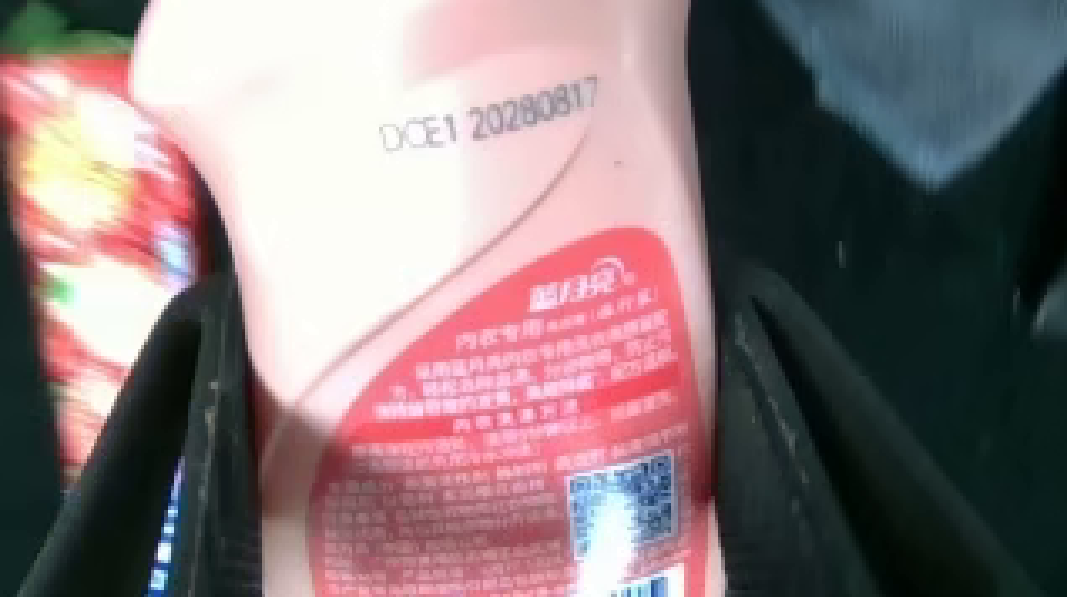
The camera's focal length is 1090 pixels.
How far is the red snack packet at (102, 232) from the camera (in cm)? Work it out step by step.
Physical size ≈ 3.1 cm
Opposite edges: (22, 248), (194, 214)
Size in pixels = √((194 - 22)² + (248 - 214)²) = 175 px
Depth = focal length · physical size / size in pixels = 1090 · 3.1 / 175 = 19.3 cm
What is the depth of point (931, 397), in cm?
21.5
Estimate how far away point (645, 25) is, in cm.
9.1
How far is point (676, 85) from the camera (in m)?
0.10
